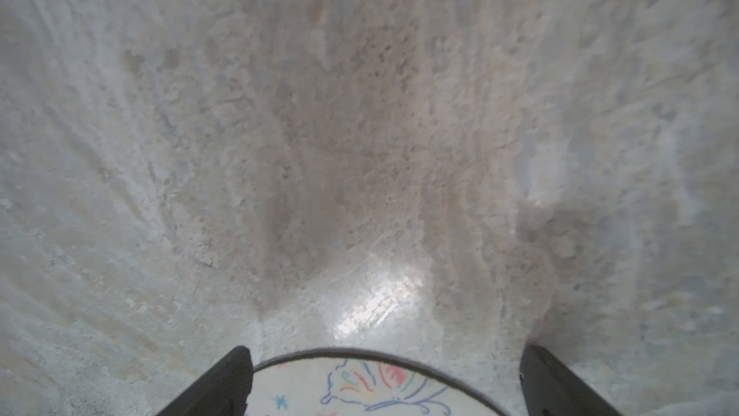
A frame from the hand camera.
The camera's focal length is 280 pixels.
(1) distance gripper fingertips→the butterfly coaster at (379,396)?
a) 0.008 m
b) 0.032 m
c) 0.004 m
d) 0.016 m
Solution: b) 0.032 m
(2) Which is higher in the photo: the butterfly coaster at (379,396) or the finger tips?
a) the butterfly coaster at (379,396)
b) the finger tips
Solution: b) the finger tips
